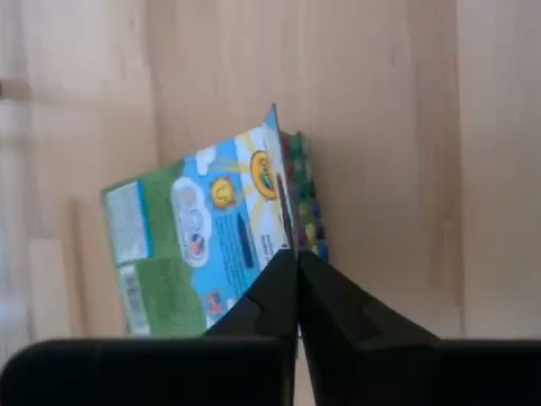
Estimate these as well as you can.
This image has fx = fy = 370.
How far is the spot at column 53, row 95 from me, looking through this camera?
Answer:
22.4 centimeters
How far is the spot at column 200, row 126 from me, looking through this camera?
Answer:
17.1 centimeters
How far is the spot at column 431, row 266 from me, looking through this camera?
Answer:
12.8 centimeters
How far is the spot at column 152, row 308 from me, looking through this camera?
Answer:
15.3 centimeters
